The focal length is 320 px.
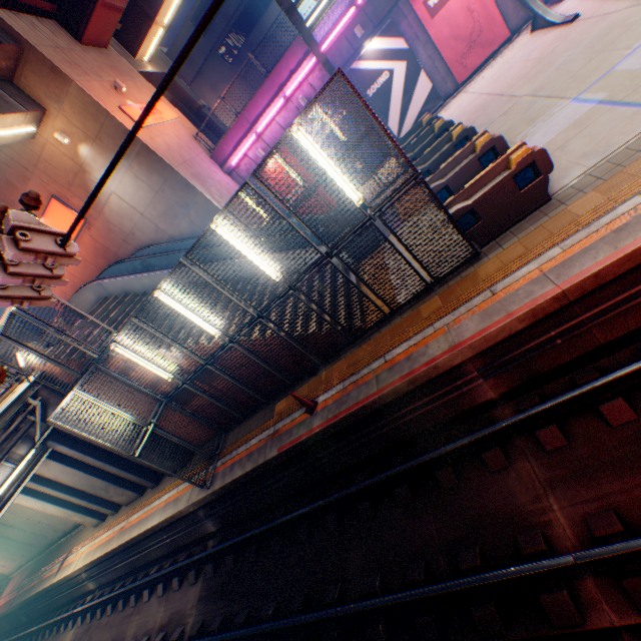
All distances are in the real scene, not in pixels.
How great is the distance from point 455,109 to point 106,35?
17272 mm

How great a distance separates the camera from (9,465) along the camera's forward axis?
10.3 m

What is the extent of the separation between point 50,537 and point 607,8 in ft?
118

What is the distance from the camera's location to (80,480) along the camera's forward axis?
537 inches

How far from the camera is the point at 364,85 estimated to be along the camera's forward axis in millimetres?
15898

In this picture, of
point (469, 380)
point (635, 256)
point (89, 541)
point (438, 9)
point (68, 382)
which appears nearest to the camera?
point (635, 256)

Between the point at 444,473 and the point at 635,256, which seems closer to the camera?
the point at 635,256

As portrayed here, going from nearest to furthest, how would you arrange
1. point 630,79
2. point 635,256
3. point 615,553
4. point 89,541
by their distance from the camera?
point 615,553
point 635,256
point 630,79
point 89,541

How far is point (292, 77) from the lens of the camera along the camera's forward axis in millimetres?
15742

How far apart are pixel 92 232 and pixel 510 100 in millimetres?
19409

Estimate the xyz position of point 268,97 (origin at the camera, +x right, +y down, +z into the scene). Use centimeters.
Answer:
(-264, -1141, 1641)

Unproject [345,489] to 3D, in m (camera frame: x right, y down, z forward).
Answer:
(0.61, 4.16, 7.90)

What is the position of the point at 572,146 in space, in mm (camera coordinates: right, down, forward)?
(5870, -4049, 7469)

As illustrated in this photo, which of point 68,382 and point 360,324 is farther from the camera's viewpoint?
point 68,382

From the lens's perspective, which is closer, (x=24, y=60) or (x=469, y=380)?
(x=469, y=380)

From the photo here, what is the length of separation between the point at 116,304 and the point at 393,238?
11.0m

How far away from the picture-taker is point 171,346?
1003cm

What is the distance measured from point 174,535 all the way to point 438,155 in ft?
52.3

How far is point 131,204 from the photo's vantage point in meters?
15.6

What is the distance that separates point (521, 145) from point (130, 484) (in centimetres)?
1815

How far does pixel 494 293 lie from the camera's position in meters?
6.54

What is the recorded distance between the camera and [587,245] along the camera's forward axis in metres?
5.66

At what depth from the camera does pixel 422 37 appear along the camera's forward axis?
14.9 meters
